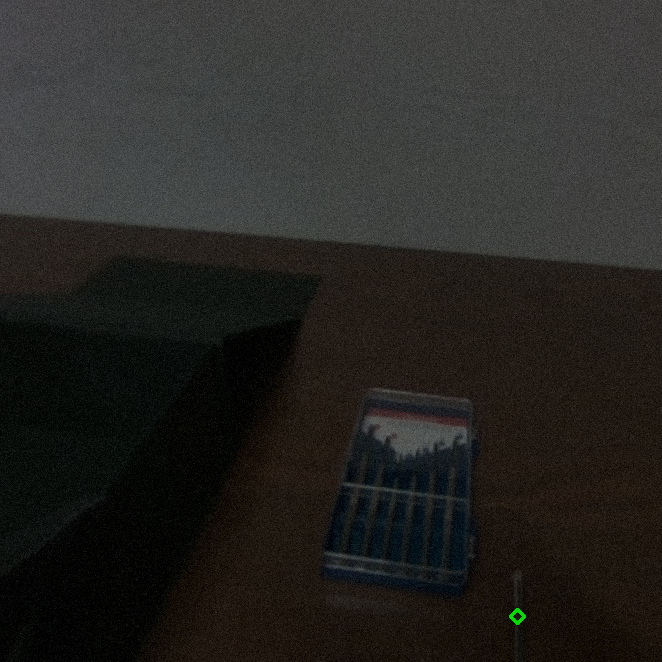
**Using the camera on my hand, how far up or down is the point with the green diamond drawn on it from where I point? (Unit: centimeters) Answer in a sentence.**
On the wrist cam picture, the point with the green diamond drawn on it is away from where the fingers aim, vertically, by 15.9 cm down.

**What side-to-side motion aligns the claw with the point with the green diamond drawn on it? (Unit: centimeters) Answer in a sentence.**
The lateral move that lines the hand up with the point with the green diamond drawn on it is 5.4 cm right.

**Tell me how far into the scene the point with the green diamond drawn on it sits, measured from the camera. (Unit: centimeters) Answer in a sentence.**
Measured from the camera, the point with the green diamond drawn on it is 26.9 cm away.

